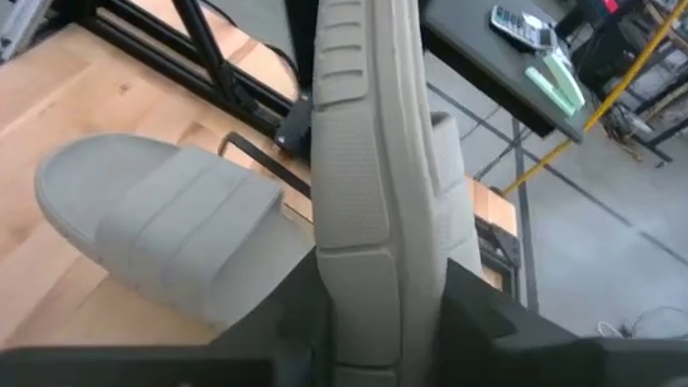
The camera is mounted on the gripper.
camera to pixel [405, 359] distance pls Roughly 8.0 cm.
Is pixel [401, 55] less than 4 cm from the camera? Nope
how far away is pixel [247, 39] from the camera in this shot Close to 67.1 cm.
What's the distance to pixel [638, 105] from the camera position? The depth is 446.4 cm.
